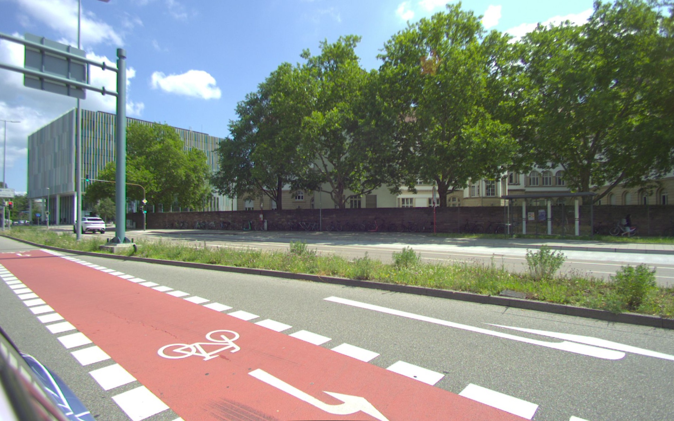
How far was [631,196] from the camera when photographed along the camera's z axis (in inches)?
1875

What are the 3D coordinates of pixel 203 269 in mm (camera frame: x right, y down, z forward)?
(-3398, 1562, 9248)

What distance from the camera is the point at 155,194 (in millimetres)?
54036

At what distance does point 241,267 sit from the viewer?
8.86 m

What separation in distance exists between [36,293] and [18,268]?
4966mm

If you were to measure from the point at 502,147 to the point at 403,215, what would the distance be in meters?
11.5

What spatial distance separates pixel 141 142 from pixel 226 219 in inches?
833

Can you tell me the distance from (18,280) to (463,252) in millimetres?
15813

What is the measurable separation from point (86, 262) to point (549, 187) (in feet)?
223

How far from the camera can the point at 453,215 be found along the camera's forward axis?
2991 centimetres

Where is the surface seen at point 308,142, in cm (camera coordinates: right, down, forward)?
(-180, -500, 2683)

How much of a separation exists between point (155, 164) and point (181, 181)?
6.03 metres

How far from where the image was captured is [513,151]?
21485 mm

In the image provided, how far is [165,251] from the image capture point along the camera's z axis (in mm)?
12552

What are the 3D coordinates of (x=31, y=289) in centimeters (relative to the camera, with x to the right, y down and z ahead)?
(-616, 160, 719)

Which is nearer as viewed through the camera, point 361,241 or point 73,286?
point 73,286

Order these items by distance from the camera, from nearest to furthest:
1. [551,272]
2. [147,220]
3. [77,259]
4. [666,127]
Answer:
[551,272] → [77,259] → [666,127] → [147,220]

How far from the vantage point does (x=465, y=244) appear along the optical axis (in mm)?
19422

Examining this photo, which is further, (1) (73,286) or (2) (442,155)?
(2) (442,155)

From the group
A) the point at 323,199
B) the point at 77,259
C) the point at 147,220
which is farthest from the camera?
the point at 147,220

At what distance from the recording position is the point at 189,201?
56245 millimetres

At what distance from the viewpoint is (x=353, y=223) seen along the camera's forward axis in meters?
33.1
